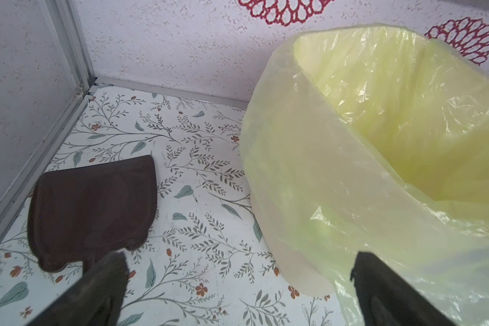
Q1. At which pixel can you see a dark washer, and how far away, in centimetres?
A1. I can't spot any dark washer.

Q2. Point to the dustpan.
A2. (92, 209)

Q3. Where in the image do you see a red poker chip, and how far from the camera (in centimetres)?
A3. I can't see the red poker chip here.

